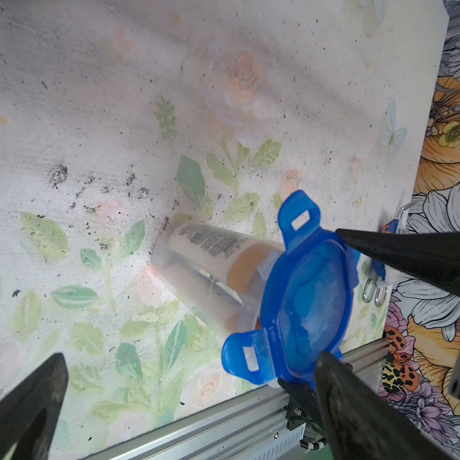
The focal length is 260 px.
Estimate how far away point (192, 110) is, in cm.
25.4
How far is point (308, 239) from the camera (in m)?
0.139
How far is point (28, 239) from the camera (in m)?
0.193
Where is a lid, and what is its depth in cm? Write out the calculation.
Position in the image: (313, 280)
Endpoints: (270, 380), (331, 232)
Size in pixels = √((331 - 270)² + (380 - 232)²) = 160 px
True size ≈ 8.3 cm
Distance from the camera = focal length · true size / size in pixels = 260 · 8.3 / 160 = 13.5 cm
